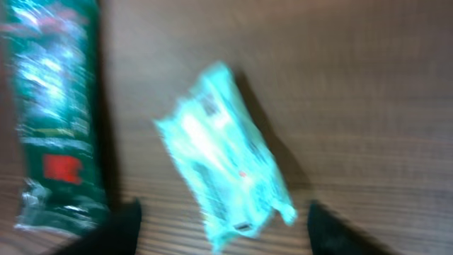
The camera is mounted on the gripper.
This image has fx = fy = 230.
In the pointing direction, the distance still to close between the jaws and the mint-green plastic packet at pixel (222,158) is 0.072 m.
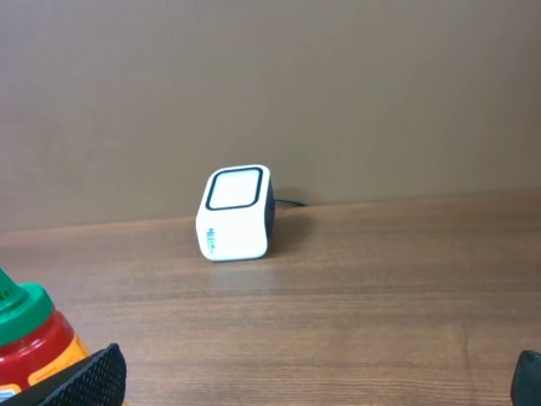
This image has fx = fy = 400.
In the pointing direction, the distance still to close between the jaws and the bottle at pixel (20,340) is 0.078 m.
